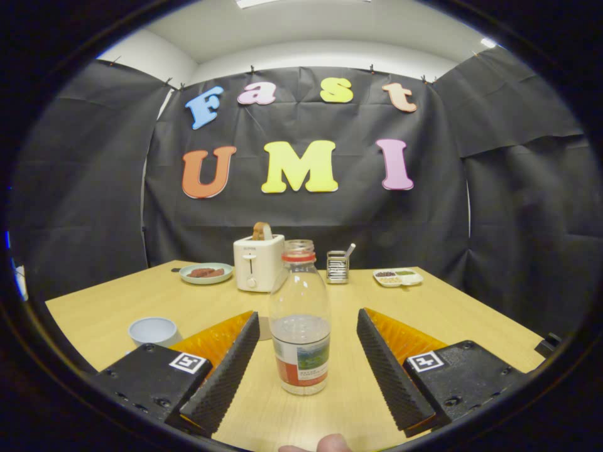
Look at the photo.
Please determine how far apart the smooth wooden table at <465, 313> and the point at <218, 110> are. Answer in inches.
Looks like 59.7 inches.
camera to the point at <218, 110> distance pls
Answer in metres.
It's about 0.997 metres away.
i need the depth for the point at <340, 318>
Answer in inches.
The depth is 14.7 inches.
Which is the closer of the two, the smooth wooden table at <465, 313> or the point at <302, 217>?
The smooth wooden table at <465, 313>.
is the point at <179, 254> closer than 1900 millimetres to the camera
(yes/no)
yes
